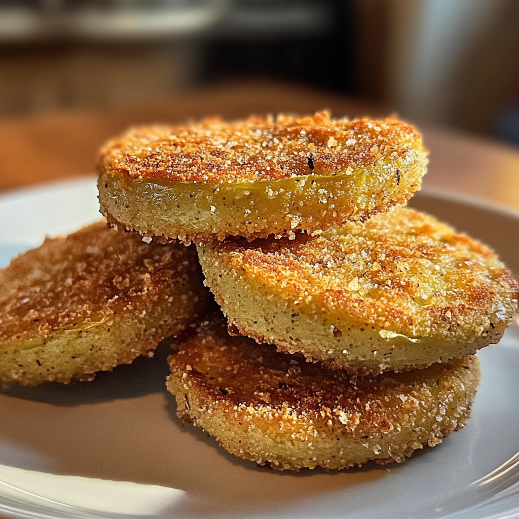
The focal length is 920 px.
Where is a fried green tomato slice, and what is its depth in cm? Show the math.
Location: (256, 175)
Edge pixels: (101, 188), (425, 162)
Size in pixels = √((425 − 101)² + (188 − 162)²) = 325 px
Real size ≈ 7.4 cm
Depth = focal length × real size ÷ size in pixels = 920 × 7.4 ÷ 325 = 20.9 cm
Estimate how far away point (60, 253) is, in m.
0.246
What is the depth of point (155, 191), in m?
0.206
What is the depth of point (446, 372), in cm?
21.3
